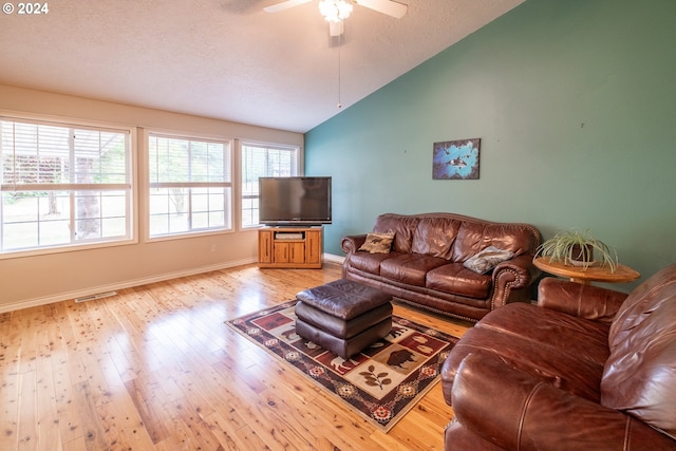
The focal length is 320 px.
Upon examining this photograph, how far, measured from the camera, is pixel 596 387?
4.63ft

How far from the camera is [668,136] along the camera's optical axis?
2.73 meters

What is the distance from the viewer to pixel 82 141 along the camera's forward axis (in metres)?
3.80

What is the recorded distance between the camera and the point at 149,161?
4.34 meters

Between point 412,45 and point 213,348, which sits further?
point 412,45

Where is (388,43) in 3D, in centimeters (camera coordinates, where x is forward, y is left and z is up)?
(360, -57, 207)

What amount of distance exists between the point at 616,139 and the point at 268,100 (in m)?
4.03

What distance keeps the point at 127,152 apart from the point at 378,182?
350cm

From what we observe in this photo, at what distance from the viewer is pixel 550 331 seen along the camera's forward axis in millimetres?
1874

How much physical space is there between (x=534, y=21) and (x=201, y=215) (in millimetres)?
4981

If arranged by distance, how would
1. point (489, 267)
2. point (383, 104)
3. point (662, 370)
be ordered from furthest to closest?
1. point (383, 104)
2. point (489, 267)
3. point (662, 370)

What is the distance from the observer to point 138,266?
4.29 metres

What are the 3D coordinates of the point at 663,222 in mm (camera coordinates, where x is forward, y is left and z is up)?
(2770, -2858, 28)

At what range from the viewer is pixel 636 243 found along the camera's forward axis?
2910 mm

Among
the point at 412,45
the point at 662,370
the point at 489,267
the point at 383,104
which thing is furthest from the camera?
the point at 383,104

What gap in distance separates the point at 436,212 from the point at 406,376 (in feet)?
8.28

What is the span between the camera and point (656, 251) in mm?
2818

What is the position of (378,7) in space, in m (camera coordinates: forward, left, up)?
(2.33, -0.30, 1.61)

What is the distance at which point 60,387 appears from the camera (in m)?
2.13

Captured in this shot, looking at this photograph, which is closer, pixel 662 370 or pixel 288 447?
pixel 662 370

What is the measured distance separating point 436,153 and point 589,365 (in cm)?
310

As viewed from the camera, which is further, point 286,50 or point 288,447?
point 286,50

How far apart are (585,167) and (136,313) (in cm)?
485
